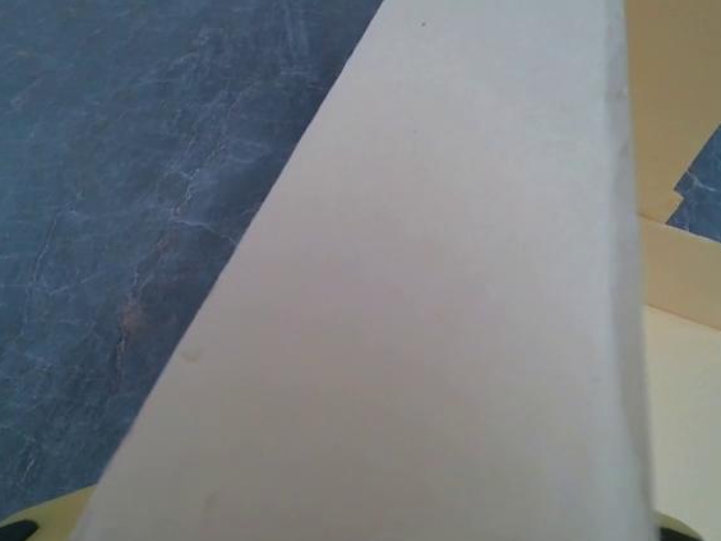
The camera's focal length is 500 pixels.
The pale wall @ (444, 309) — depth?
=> 68 mm
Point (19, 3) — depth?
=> 411 mm
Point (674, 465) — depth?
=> 171 mm
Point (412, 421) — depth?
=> 60 mm
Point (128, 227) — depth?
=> 262 mm
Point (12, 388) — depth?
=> 206 mm
